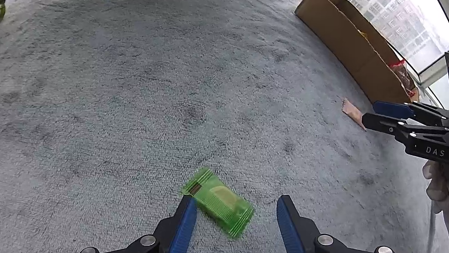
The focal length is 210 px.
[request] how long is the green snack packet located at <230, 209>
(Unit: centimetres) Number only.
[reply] 4.7
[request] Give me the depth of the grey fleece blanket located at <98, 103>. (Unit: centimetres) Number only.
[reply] 12.2
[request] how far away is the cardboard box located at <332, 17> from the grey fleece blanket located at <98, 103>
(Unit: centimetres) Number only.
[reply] 32.4
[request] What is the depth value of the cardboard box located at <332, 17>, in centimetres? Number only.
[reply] 25.2
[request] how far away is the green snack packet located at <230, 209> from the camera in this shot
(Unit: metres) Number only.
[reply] 0.130
